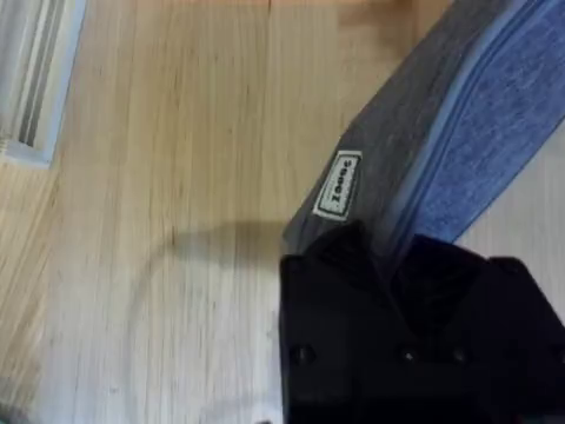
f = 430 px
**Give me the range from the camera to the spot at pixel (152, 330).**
269 mm.

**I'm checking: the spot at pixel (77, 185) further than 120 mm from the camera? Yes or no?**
Yes.

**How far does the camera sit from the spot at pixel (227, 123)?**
282 mm.

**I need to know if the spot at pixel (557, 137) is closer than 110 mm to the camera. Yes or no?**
No.

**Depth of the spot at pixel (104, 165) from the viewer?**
287 mm.

